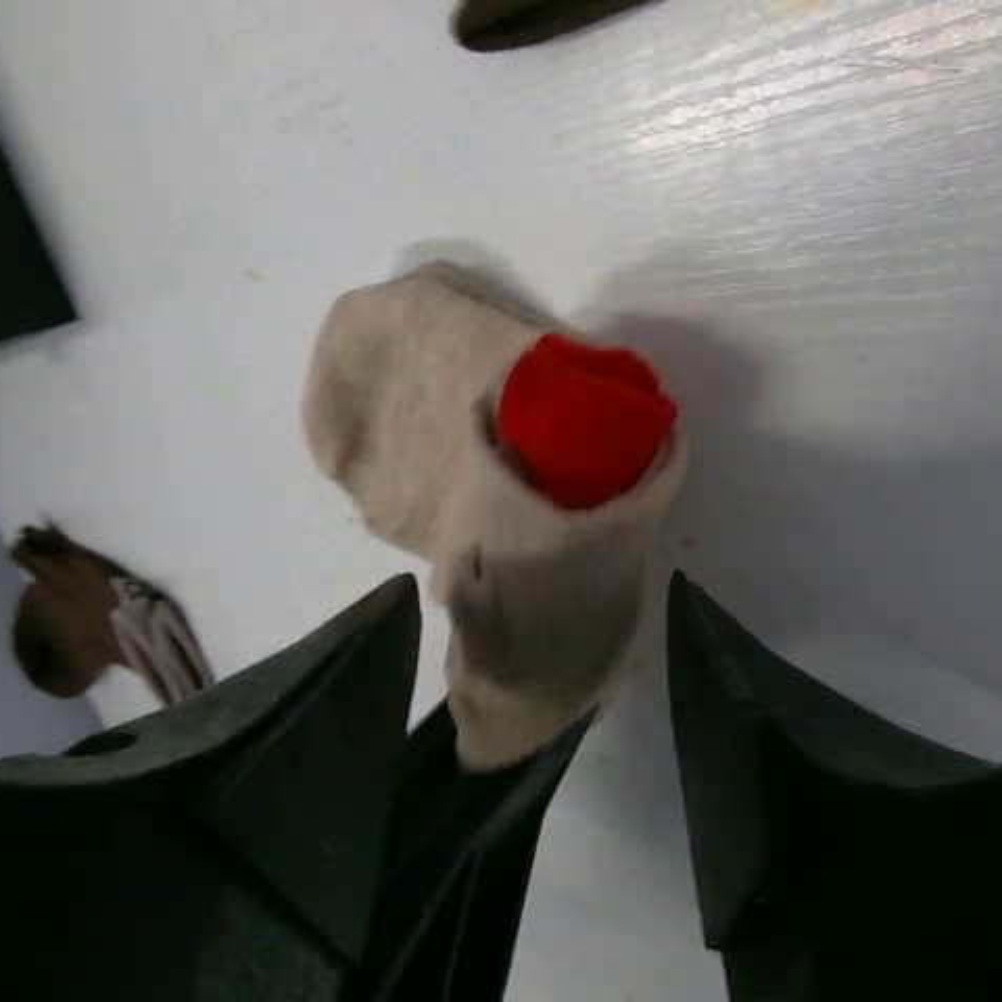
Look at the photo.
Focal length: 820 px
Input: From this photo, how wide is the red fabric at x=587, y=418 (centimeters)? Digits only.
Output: 2.9
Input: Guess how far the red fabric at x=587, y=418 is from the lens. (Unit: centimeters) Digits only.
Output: 13.1
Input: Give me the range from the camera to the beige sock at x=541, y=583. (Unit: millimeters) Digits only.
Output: 139
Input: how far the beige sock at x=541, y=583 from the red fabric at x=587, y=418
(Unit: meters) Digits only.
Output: 0.029
